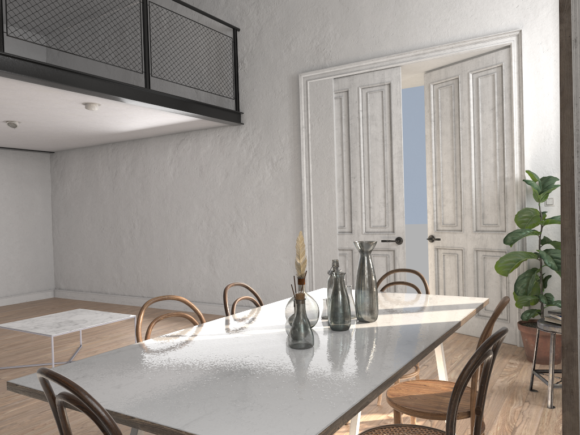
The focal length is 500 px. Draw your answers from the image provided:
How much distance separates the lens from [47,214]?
851 cm

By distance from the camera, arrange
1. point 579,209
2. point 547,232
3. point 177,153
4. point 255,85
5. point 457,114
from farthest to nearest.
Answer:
point 177,153
point 255,85
point 457,114
point 547,232
point 579,209

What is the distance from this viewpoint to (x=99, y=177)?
787 centimetres

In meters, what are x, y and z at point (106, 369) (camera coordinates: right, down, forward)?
(-0.65, 0.52, 1.77)

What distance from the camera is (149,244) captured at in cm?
732

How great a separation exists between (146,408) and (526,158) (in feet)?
14.0

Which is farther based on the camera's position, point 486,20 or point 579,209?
point 486,20

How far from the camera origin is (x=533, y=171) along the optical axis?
460 centimetres

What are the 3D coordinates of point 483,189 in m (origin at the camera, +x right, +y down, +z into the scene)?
(1.92, -0.32, 4.98)

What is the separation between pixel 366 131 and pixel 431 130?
698 mm

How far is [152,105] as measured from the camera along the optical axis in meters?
5.08

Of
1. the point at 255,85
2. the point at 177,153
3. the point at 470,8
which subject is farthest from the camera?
the point at 177,153

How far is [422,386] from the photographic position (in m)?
2.44

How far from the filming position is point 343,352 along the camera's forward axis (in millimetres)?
1885

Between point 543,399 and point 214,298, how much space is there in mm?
4274

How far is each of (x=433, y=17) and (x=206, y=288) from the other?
14.0ft

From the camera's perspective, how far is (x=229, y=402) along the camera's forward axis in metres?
1.42

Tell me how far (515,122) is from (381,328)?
3.24 m

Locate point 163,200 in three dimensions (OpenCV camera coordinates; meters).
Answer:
(-1.79, -0.31, 7.14)

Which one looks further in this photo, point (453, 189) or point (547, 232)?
point (453, 189)

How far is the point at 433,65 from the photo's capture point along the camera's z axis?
5.31m

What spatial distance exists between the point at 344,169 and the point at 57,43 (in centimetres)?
574
